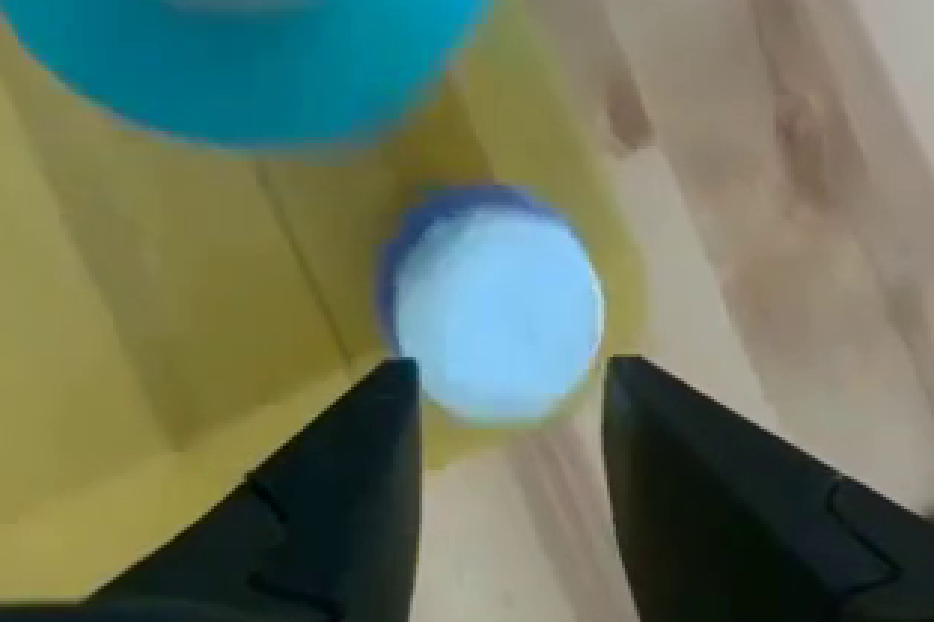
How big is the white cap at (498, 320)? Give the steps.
Physical size ≈ 2.7 cm
Edge pixels: (498, 209), (498, 421)
Size in pixels = 421 - 209 = 212 px
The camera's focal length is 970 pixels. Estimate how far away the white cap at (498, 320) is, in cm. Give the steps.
Depth = focal length · physical size / size in pixels = 970 · 2.7 / 212 = 12.4 cm
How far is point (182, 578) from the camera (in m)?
0.061
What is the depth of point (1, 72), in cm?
21.5
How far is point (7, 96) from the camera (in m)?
0.216
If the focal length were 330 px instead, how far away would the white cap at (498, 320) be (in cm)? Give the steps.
Depth = focal length · physical size / size in pixels = 330 · 2.7 / 212 = 4.2 cm
